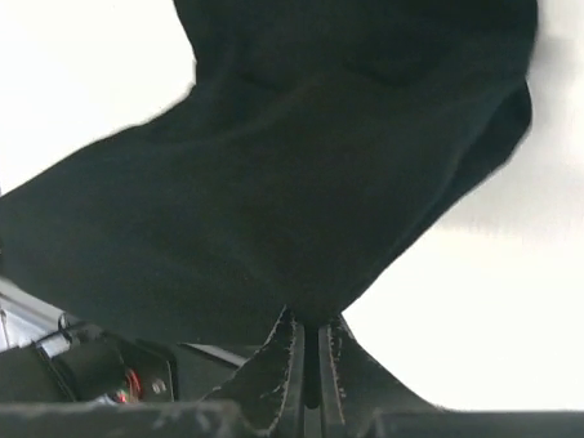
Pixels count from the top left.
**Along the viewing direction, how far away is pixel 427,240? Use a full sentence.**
In camera coordinates, pixel 427,240 has a depth of 0.299 m.

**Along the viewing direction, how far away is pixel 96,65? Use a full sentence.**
In camera coordinates, pixel 96,65 has a depth of 0.472 m.

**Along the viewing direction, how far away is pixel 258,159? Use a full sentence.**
In camera coordinates, pixel 258,159 has a depth of 0.263 m.

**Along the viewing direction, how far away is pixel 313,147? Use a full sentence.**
In camera coordinates, pixel 313,147 has a depth of 0.253 m.

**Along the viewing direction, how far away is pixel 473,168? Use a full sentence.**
In camera coordinates, pixel 473,168 has a depth of 0.227 m.

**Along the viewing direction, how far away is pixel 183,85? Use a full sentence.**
In camera coordinates, pixel 183,85 has a depth of 0.404 m.

